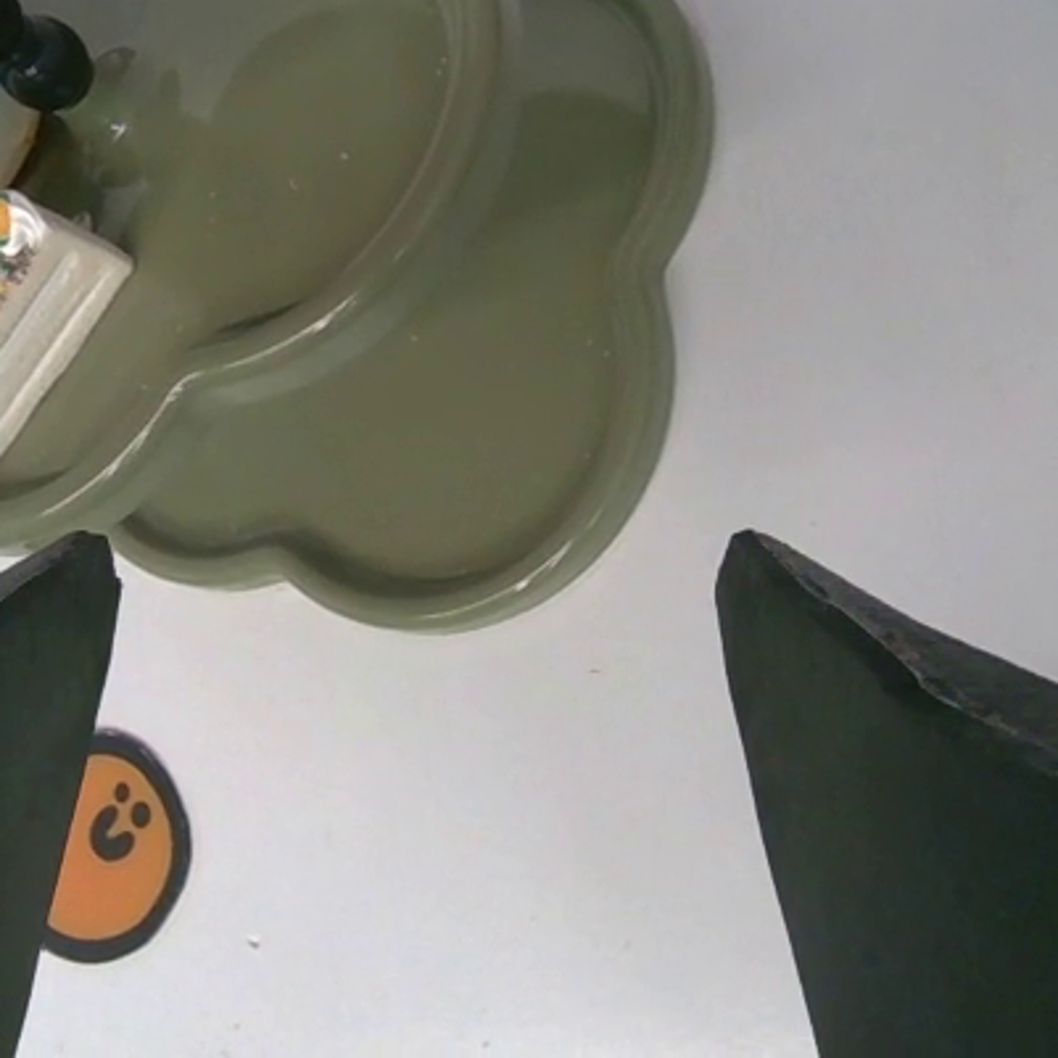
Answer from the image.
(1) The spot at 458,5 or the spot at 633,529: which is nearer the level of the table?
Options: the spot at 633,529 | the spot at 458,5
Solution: the spot at 633,529
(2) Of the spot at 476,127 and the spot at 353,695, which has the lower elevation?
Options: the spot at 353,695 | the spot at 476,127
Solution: the spot at 353,695
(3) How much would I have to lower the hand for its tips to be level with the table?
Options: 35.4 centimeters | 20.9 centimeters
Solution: 20.9 centimeters
